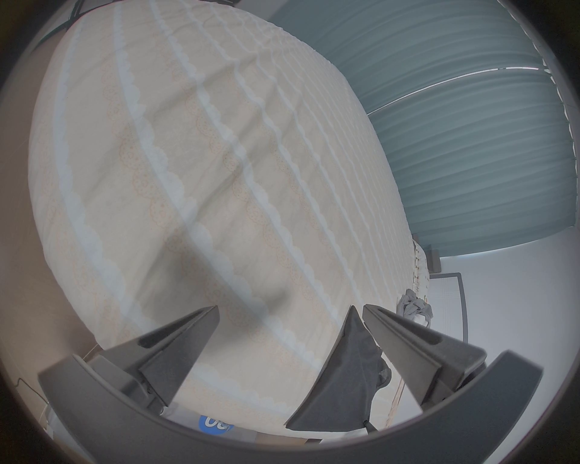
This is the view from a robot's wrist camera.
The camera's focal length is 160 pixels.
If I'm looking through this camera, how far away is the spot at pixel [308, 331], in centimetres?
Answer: Estimated at 18.2 centimetres.
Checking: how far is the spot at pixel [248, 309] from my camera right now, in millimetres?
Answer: It's 135 millimetres away.
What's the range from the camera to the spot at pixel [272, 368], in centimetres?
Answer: The camera is 13.7 centimetres from the spot at pixel [272, 368].
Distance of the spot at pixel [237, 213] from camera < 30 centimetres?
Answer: yes
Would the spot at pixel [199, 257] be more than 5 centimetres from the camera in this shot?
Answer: yes
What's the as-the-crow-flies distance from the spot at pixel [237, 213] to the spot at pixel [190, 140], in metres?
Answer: About 0.085 metres apart.
